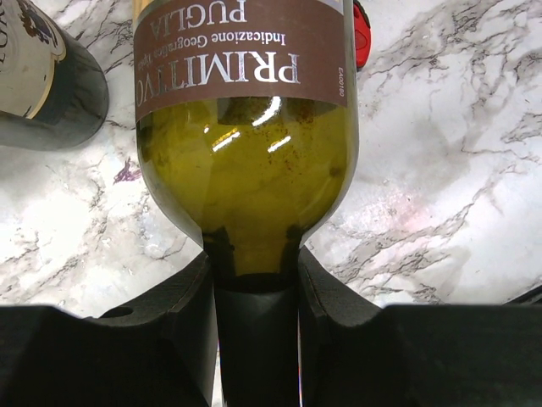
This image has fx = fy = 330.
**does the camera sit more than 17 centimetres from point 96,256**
yep

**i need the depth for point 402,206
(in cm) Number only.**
24.0

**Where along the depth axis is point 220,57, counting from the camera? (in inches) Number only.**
3.1

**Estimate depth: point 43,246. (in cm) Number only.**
22.4

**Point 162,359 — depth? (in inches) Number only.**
2.5

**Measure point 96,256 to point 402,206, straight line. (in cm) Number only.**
21.9

